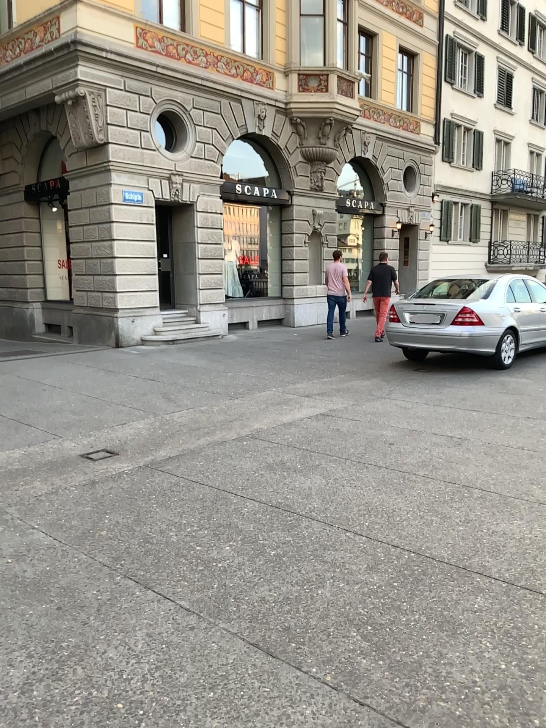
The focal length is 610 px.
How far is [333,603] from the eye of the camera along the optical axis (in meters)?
2.69

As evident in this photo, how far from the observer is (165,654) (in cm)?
236

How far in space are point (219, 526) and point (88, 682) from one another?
4.55ft

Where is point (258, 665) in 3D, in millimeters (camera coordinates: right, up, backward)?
(-58, -1140, -2279)

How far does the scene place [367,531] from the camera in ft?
11.2

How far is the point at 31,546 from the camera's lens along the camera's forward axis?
3.35m

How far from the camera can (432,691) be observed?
2125 mm

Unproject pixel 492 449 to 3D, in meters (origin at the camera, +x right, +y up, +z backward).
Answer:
(1.73, -0.70, -4.83)

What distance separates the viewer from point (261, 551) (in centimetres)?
320

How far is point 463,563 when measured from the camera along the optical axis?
3.03 meters

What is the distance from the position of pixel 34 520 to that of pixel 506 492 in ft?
9.77

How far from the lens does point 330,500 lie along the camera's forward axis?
3.92 m

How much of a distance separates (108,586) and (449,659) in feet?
5.16

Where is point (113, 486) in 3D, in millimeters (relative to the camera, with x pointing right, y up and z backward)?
(-1116, -866, -4223)

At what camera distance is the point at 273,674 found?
7.32 feet
